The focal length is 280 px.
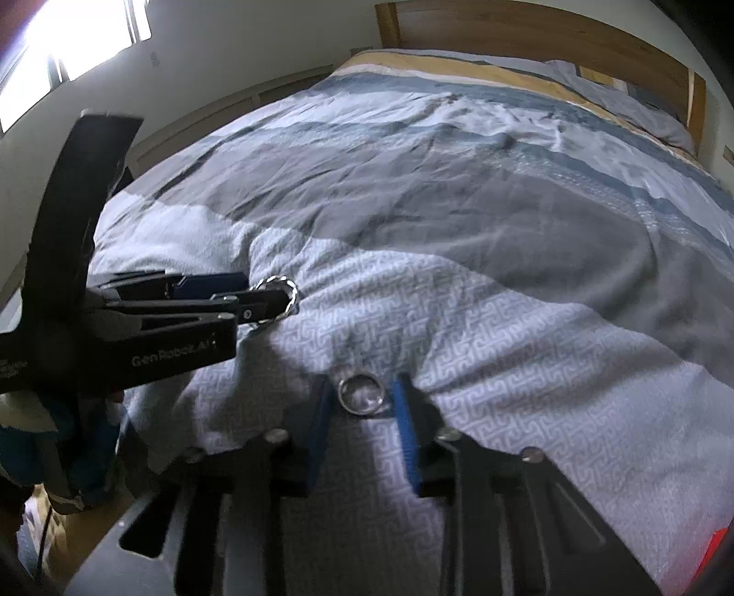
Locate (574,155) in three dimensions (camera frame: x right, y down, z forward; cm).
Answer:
(26.6, -19.4, 24.0)

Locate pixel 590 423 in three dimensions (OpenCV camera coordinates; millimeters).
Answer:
(96, 48, 82)

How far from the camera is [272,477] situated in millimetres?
62

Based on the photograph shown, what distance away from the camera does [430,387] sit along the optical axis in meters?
0.107

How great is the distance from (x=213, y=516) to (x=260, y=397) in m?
0.066

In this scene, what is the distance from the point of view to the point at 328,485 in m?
0.089

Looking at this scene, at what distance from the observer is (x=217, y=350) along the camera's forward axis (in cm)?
9.9

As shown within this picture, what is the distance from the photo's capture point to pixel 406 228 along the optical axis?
0.555 ft

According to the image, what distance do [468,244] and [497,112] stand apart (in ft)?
1.412

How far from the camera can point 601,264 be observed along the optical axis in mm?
129

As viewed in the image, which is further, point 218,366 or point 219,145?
point 219,145

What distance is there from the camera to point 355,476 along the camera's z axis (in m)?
0.090

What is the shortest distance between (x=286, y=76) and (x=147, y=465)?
6.039 ft

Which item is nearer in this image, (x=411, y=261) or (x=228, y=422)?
(x=228, y=422)

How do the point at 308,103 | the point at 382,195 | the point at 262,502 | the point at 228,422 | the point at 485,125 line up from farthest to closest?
the point at 308,103, the point at 485,125, the point at 382,195, the point at 228,422, the point at 262,502

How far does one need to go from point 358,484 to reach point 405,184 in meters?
0.203

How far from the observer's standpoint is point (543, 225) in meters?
0.157

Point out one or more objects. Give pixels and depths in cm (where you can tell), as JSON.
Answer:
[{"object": "small plain silver ring", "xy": [361, 393]}, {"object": "grey patterned duvet", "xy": [527, 349], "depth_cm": 10.8}]
